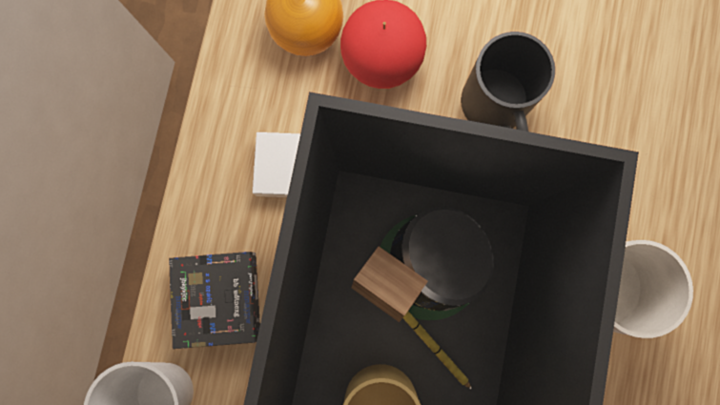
Input: Need the farther of the block at pixel [388, 284] and the pen at pixel [436, 349] from the camera.
Output: pen
Input: What is the depth value of the point at [643, 95] (mm)? A rough figure will do. Leave out the unit.
Output: 581
Input: Estimate the real-world distance between the pen at pixel [436, 349] and the block at pixel [388, 284]. Report lengths in mm. A rough figure will do. Leave out the unit.
Output: 115
